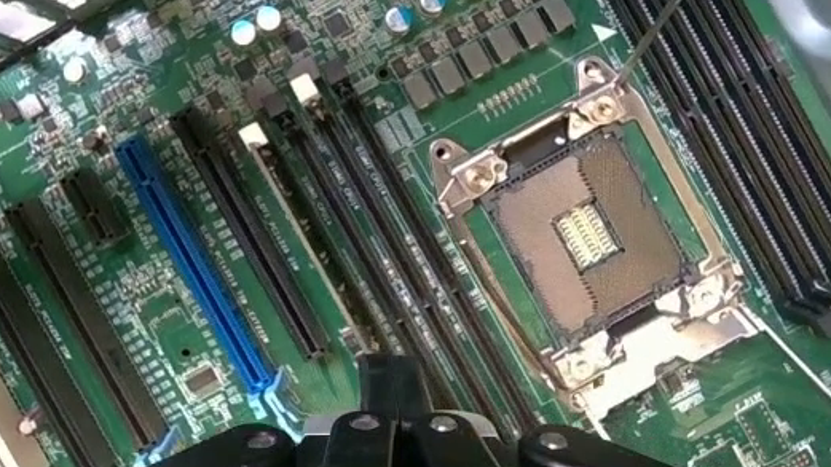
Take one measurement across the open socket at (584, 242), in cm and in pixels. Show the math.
Real size ~ 7.6 cm
Edge pixels: (490, 295), (689, 185)
Apparent size = sqrt((689 - 490)**2 + (295 - 185)**2) = 227 px
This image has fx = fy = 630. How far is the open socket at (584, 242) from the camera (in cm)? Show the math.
Depth = focal length * real size / apparent size = 630 * 7.6 / 227 = 21.1 cm
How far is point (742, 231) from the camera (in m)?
0.204
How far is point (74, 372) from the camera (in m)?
0.209
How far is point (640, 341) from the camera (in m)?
0.201
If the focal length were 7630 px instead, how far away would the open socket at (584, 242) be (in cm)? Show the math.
Depth = focal length * real size / apparent size = 7630 * 7.6 / 227 = 255.5 cm
